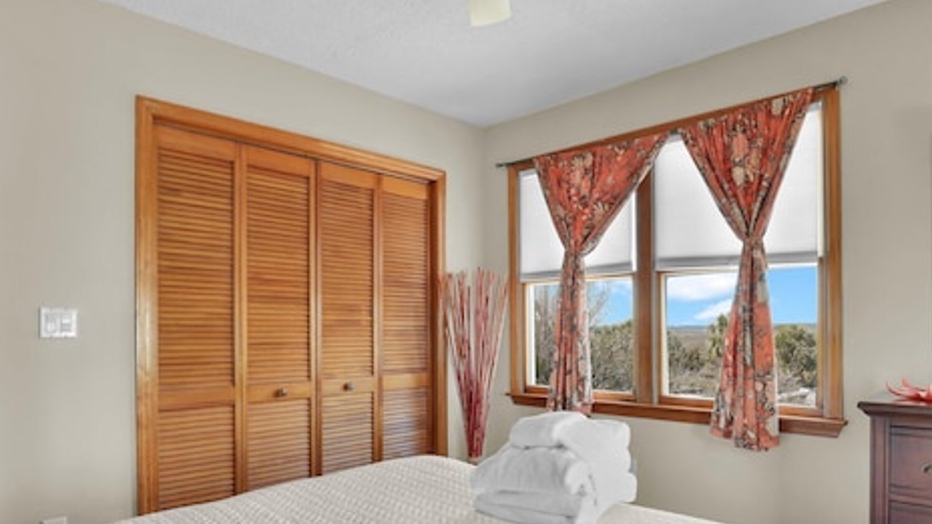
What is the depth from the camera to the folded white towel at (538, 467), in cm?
159.4
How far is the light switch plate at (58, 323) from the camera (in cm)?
220.7
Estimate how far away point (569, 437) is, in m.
1.722
